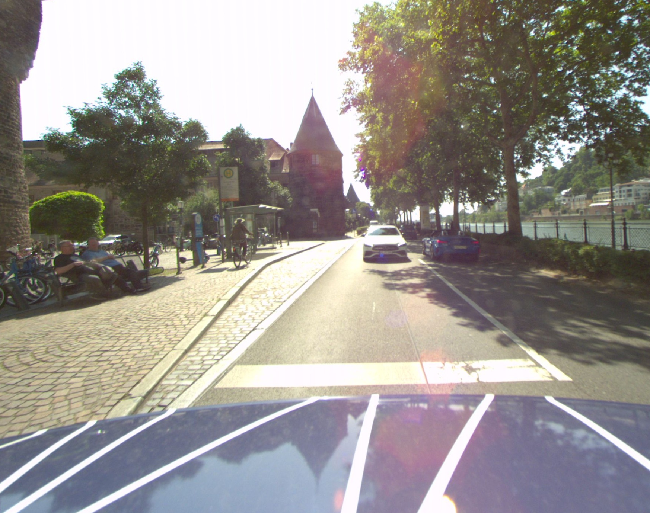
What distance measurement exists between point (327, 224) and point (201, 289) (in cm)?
3758

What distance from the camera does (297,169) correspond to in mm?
46131

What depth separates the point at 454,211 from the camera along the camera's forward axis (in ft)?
85.9

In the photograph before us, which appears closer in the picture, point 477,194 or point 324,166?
point 477,194

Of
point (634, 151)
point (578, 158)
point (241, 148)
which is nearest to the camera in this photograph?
point (634, 151)

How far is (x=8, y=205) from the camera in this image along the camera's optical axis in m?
17.2

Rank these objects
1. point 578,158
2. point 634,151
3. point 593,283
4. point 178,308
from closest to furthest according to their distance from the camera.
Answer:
point 178,308, point 593,283, point 634,151, point 578,158

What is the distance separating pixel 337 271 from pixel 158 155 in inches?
267

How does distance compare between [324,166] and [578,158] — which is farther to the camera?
[324,166]

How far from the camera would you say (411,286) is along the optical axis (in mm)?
8779

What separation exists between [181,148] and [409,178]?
1754 inches

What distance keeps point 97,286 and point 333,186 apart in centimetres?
4004

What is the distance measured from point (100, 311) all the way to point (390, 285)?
629 cm

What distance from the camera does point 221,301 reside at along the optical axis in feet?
24.0

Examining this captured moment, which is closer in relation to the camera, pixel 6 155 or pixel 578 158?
pixel 578 158

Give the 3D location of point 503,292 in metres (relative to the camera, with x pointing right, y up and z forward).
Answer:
(4.30, -0.87, 7.67)

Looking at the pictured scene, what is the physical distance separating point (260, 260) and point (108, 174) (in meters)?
6.65

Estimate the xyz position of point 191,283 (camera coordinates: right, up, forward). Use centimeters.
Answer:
(-352, -69, 1002)

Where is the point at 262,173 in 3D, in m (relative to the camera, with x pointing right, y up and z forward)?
(-6.36, 8.99, 36.96)

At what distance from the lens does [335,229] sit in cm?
4644

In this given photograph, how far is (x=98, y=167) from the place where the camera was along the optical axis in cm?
1032

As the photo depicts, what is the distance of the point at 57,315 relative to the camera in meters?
7.36

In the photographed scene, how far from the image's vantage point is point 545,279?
30.5ft
